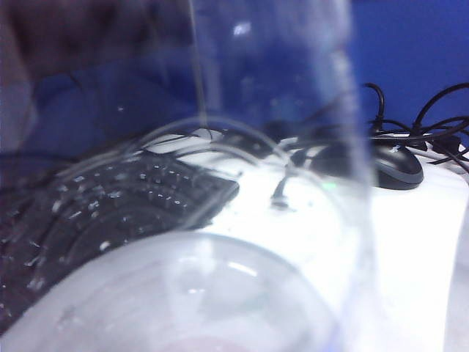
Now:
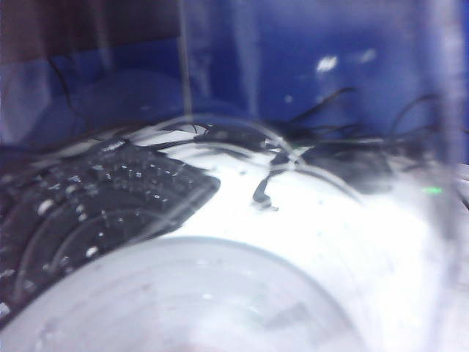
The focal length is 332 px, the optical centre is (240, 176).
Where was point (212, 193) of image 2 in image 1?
[232, 197]
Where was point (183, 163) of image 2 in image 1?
[201, 169]
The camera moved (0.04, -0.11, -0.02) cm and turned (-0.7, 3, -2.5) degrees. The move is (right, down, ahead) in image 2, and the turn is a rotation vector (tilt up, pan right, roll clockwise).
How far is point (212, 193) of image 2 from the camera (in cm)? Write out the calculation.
Match in image 1: (232, 197)
Lens distortion: small
Without the rotation = (232, 197) rotated by (0.7, -3, 2.5) degrees = (214, 192)
Parallax in x = 214 - 212 = 2 px, too small to triangulate
Depth by eye ≈ 31.8 cm
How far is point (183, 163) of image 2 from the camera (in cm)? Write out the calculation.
Match in image 1: (201, 169)
Lens distortion: small
Without the rotation = (201, 169) rotated by (0.7, -3, 2.5) degrees = (184, 163)
Parallax in x = 184 - 183 = 1 px, too small to triangulate
Depth by eye ≈ 33.9 cm
